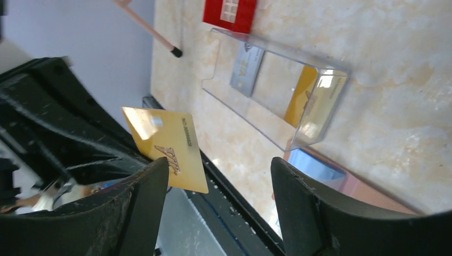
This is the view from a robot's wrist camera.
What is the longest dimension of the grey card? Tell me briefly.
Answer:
close to 7.7 cm
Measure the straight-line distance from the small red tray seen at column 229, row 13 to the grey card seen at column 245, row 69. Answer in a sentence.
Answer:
My estimate is 9.3 cm.
